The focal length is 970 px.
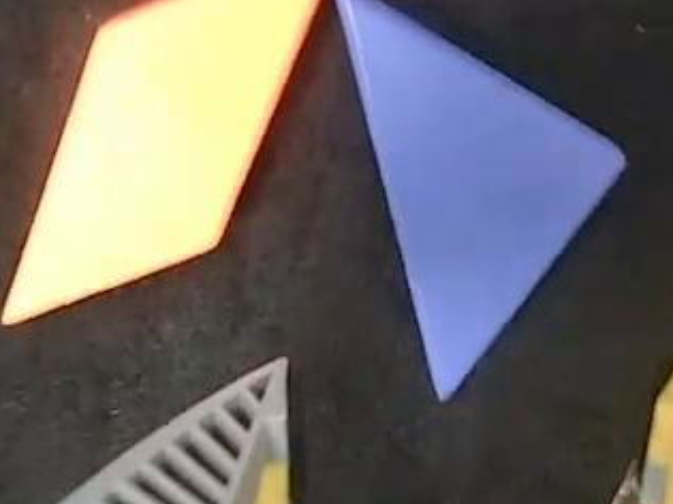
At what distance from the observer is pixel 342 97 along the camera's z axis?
0.457 feet

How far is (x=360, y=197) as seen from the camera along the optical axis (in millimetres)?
146

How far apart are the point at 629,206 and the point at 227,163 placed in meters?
0.061

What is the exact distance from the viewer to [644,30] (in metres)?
0.135

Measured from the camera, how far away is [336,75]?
138mm

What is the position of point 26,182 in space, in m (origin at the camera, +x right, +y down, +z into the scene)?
(-0.046, -0.010, 0.146)

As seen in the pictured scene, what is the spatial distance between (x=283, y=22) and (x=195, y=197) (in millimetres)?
27

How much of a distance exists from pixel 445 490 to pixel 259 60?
8.4 cm

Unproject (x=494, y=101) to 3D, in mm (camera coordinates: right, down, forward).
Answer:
(21, -20, 130)

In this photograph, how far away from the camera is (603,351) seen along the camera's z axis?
15.7 cm

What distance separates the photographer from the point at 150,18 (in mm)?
125

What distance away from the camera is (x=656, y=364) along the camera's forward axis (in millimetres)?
158

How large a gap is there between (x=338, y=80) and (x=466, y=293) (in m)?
0.036

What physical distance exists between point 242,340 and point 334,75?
0.046 metres

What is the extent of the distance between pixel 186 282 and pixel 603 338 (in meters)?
0.067

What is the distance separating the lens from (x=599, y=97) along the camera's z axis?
0.455ft

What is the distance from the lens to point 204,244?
0.455 ft

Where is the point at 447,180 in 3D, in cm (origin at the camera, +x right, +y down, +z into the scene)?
(1.6, -1.0, 13.5)
